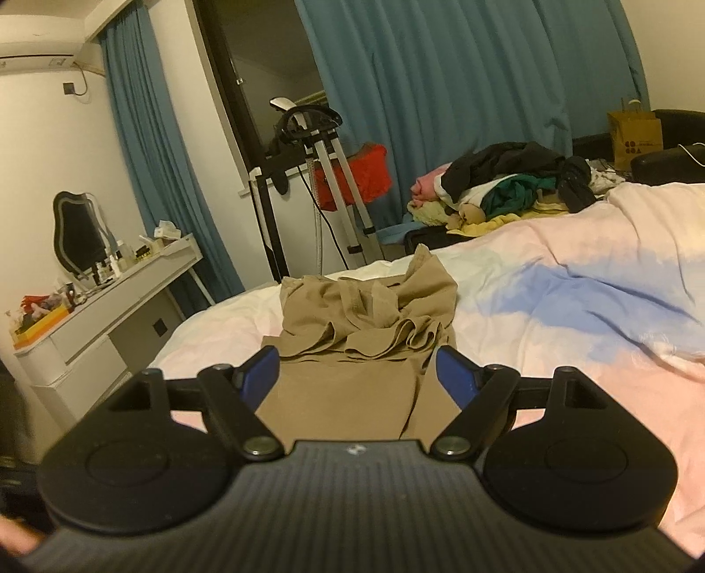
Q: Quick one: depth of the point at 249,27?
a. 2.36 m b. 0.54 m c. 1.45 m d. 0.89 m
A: c.
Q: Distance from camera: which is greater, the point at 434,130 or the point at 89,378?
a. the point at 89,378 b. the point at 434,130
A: b.
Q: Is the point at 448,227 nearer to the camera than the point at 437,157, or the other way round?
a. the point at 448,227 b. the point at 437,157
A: a.
